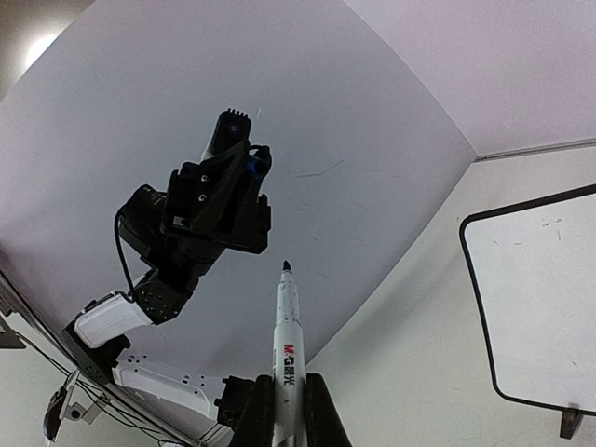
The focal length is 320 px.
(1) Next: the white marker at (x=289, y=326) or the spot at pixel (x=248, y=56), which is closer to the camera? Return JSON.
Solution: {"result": "white marker at (x=289, y=326)"}
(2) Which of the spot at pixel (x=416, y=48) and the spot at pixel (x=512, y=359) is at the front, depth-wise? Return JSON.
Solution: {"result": "spot at pixel (x=512, y=359)"}
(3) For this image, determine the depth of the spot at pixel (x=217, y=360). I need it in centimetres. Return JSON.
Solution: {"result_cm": 65.9}
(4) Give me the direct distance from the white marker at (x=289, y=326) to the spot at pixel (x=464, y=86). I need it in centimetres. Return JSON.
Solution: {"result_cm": 75.0}
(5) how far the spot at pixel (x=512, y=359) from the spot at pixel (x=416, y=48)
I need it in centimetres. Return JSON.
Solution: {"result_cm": 68.9}
